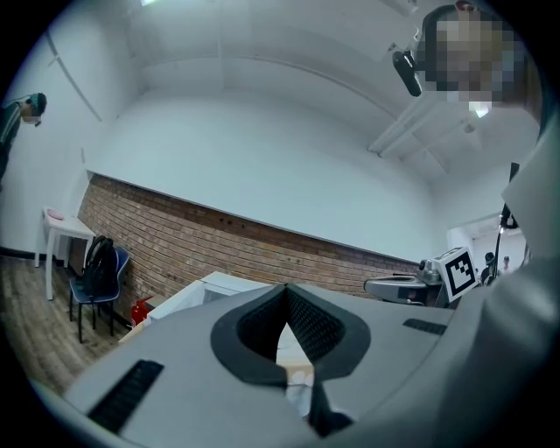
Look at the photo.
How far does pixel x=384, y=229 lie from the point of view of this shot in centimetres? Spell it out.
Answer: One hundred twenty-eight centimetres.
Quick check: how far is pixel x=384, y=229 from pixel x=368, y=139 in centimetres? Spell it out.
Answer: One hundred thirty-eight centimetres.
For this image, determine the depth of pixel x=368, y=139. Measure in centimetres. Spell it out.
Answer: One hundred fifty-nine centimetres.
